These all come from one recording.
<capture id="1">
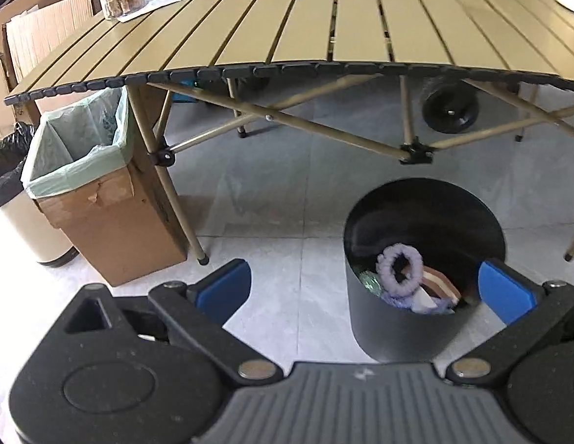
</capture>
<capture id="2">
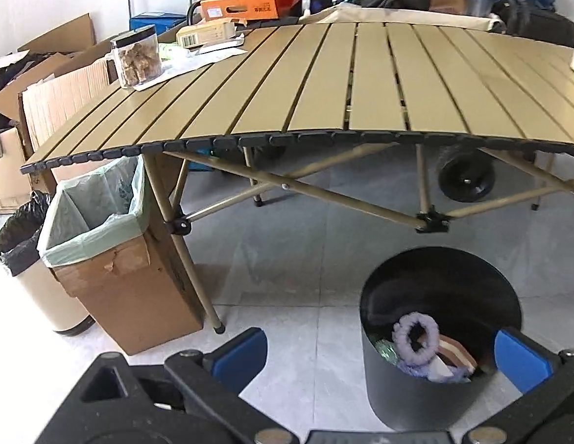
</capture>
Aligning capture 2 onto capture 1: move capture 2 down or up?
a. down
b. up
b. up
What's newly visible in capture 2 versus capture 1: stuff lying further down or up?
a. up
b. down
a. up
